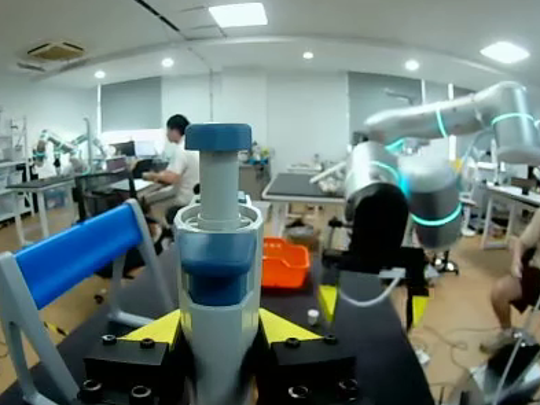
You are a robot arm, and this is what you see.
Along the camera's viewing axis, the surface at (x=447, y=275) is 241.9 cm out.
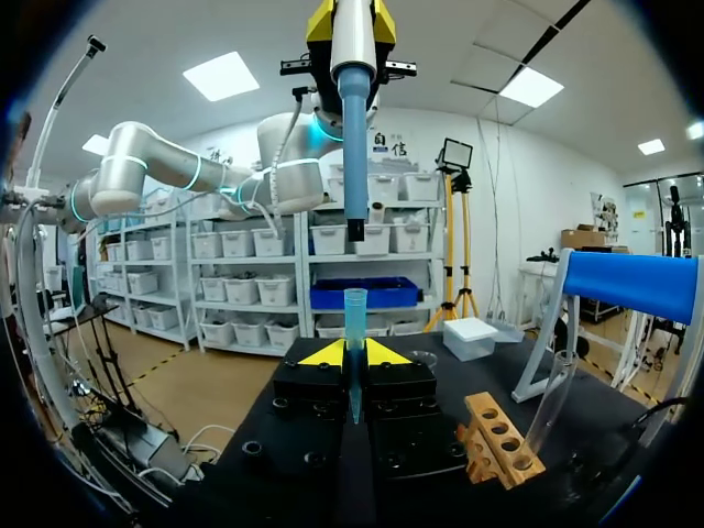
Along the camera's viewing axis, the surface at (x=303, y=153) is 35.6 cm out.
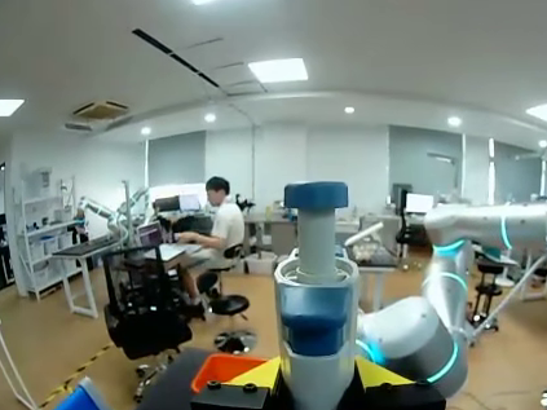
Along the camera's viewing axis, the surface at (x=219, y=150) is 570.4 cm out.
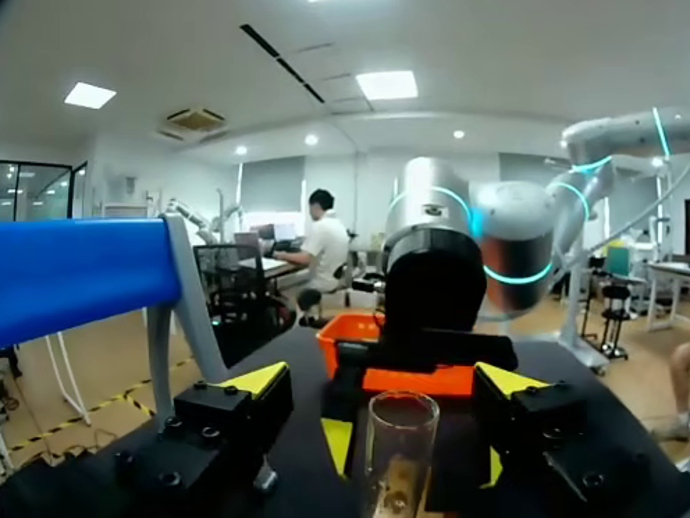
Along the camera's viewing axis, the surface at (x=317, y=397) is 42.5 cm out.
